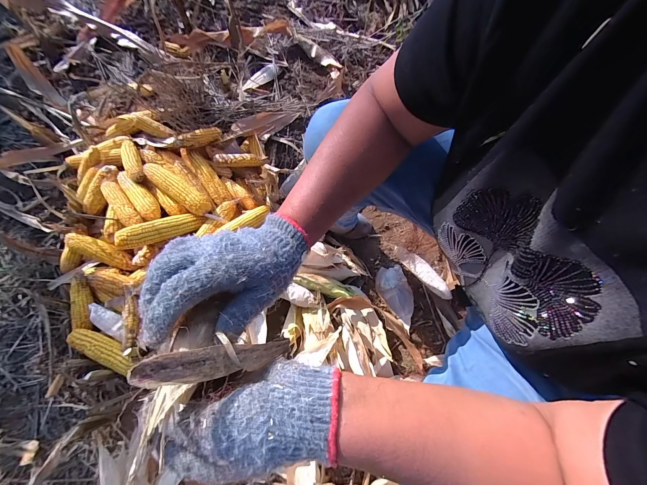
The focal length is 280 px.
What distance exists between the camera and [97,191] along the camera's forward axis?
0.777 m

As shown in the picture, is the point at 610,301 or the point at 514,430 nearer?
the point at 610,301

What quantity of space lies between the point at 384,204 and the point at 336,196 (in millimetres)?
175

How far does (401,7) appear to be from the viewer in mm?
1292

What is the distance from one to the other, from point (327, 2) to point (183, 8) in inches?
26.09

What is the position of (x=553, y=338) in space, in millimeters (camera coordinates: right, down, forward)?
(179, 75, 215)

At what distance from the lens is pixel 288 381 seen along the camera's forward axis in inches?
8.61

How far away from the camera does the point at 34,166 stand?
904 millimetres

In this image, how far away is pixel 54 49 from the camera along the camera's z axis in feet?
3.715

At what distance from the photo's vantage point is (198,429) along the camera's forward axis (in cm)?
19.1

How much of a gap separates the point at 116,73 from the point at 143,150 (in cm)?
57.4

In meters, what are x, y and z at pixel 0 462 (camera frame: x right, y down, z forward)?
(-0.712, 0.485, 0.605)

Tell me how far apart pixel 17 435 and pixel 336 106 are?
3.241ft

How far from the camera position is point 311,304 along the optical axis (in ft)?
2.394

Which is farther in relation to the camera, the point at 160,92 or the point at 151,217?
the point at 160,92

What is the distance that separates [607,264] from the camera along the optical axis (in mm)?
179

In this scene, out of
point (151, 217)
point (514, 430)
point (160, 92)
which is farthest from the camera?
point (160, 92)

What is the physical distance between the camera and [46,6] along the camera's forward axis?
114.5 centimetres

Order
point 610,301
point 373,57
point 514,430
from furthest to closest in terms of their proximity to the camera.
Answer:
point 373,57, point 514,430, point 610,301

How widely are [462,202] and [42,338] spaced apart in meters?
1.003

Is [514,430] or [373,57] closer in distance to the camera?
[514,430]

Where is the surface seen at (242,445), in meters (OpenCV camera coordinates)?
(-0.055, 0.136, 0.185)

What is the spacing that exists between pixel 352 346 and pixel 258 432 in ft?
1.704
